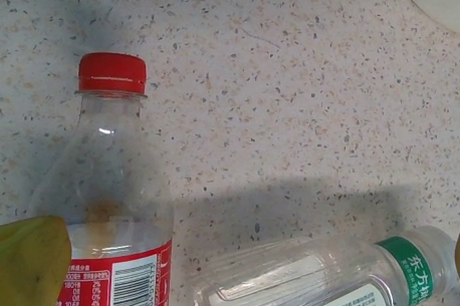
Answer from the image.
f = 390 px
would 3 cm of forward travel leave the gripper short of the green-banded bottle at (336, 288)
Yes.

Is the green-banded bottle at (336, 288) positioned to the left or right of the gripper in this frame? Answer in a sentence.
In this image, the green-banded bottle at (336, 288) sits on the gripper's right.

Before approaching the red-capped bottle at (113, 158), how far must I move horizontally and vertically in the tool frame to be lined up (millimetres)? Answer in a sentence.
The in-plane displacement from the gripper axis to the red-capped bottle at (113, 158) amounts to 67 mm left and 32 mm down.

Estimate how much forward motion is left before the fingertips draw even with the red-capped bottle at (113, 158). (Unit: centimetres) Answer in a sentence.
In the pointing direction, the distance still to close between the jaws and the red-capped bottle at (113, 158) is 8 cm.

